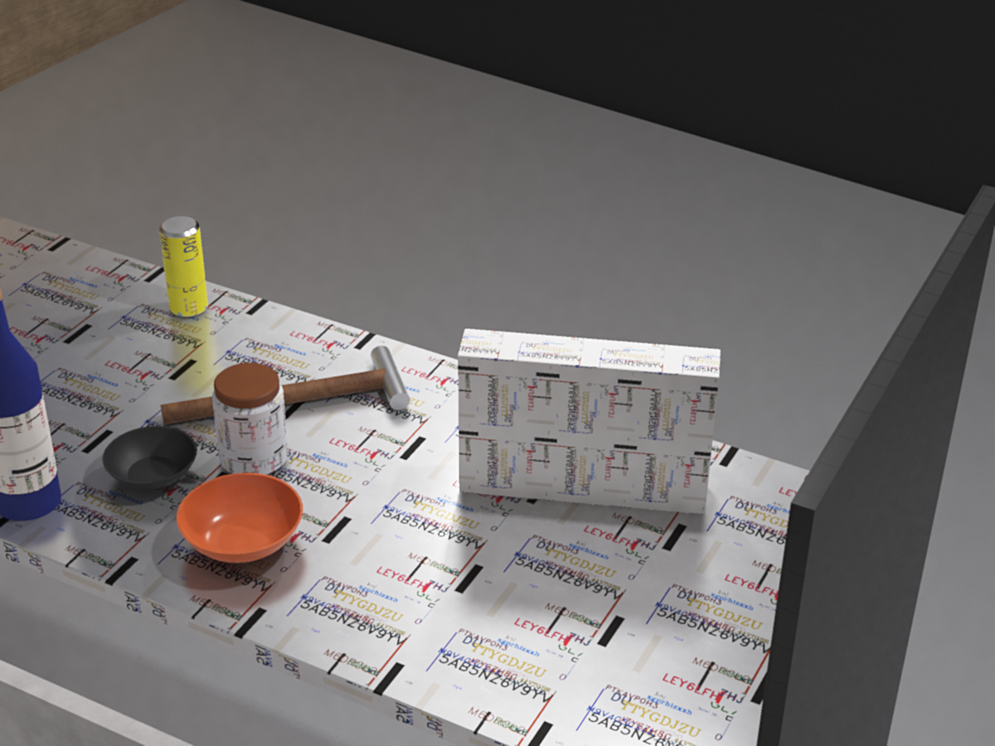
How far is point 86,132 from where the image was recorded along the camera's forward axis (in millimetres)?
4766

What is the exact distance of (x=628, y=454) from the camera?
193.7 cm

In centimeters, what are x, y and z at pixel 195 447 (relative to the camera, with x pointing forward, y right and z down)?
(202.1, -36.4, 8.9)

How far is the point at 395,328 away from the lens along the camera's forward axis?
3.966 meters

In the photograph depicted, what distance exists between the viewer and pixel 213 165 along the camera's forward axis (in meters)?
4.612

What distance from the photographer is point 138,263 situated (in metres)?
2.419

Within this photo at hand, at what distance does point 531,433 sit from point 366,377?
30.5 cm

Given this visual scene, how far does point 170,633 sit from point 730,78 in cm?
233.5

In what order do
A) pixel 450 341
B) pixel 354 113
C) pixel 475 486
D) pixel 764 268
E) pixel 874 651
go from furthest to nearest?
pixel 354 113
pixel 764 268
pixel 450 341
pixel 475 486
pixel 874 651

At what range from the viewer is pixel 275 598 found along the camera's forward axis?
6.079 ft

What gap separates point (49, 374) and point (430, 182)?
243.7 cm

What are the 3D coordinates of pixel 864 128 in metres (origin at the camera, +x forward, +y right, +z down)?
(4.462, 0.975, -0.649)

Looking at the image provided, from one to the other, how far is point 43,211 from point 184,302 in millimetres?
2271

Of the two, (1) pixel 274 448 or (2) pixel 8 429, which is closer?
(2) pixel 8 429

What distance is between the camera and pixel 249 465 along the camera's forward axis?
2.005 metres

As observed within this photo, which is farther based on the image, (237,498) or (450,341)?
(450,341)

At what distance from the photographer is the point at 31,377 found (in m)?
1.867
